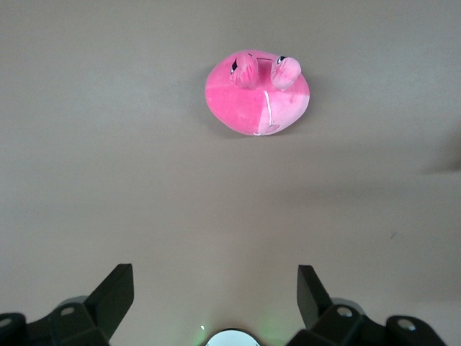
<question>how wide would u say the toy is
(in centimetres)</question>
<answer>about 18.4 centimetres</answer>
